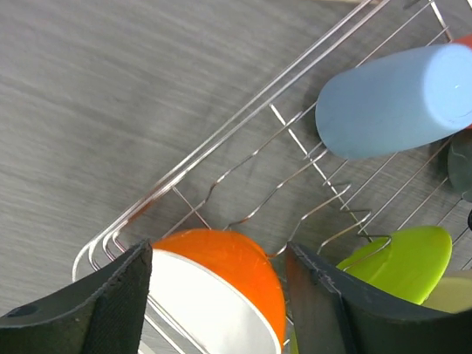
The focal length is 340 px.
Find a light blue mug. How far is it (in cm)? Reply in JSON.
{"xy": [406, 99], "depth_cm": 21.1}
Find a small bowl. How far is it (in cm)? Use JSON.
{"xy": [223, 267], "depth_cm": 19.1}
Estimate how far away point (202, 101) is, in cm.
29.8
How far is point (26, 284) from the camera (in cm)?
27.6
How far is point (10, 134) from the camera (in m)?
0.26
